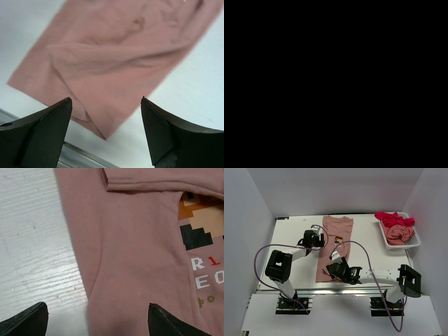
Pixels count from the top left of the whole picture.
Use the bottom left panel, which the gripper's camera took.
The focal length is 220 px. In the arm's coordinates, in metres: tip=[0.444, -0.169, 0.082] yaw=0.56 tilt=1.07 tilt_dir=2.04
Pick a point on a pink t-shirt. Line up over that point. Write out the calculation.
Pink t-shirt: pixel (136, 292)
Spot straight below the gripper: (89, 311)
Offset right in the image: about 0.046 m
Offset up in the image: about 0.019 m
Image right, in the arm's axes = (cos(yaw), sin(yaw)) = (cos(0.56), sin(0.56)) = (0.847, 0.531)
Image up, in the arm's axes = (-sin(yaw), cos(yaw)) = (-0.531, 0.847)
Move = offset right * image right + offset up * image up = 0.046 * (0.847, 0.531) + 0.019 * (-0.531, 0.847) = (0.029, 0.041) m
Target = tip + move = (0.444, -0.169) + (0.029, 0.041) = (0.473, -0.128) m
Distance to move = sqrt(0.029^2 + 0.041^2) = 0.050 m
Lined up before moving (within 0.02 m)? 0.050 >= 0.02, so no
